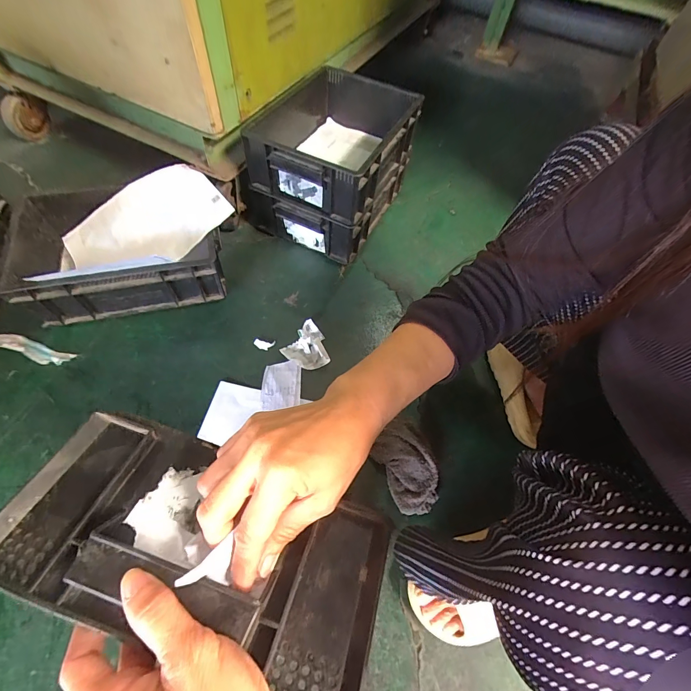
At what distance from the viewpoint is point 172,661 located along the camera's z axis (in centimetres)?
15.9

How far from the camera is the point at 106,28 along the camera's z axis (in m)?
0.54

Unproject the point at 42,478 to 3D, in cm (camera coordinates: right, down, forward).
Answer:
(-20.3, 8.9, 23.3)

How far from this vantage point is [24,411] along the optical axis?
0.58 metres

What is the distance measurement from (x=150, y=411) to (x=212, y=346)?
0.515 ft

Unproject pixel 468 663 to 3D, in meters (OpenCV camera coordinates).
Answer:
(0.159, 0.414, 0.452)

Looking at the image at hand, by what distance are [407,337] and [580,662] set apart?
0.663 feet

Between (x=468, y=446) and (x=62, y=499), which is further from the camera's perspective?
(x=468, y=446)

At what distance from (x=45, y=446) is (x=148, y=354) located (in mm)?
206

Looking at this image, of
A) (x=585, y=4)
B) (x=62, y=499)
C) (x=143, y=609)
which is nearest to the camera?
(x=143, y=609)

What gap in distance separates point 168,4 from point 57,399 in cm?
61.3

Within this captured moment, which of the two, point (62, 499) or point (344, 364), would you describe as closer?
point (62, 499)

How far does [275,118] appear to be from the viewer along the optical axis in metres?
0.73

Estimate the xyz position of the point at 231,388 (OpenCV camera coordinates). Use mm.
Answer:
(-201, 75, 615)

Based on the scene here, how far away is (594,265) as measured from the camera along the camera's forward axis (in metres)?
0.23

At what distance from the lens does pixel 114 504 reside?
23.0 cm

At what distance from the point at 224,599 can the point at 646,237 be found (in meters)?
0.32

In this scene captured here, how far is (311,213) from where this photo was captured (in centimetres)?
69.4

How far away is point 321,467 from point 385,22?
4.956 feet

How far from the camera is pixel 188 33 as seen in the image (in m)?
0.47

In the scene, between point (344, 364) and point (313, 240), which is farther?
point (313, 240)

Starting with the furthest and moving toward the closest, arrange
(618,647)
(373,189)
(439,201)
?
(439,201), (373,189), (618,647)

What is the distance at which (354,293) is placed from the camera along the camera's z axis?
29.49 inches
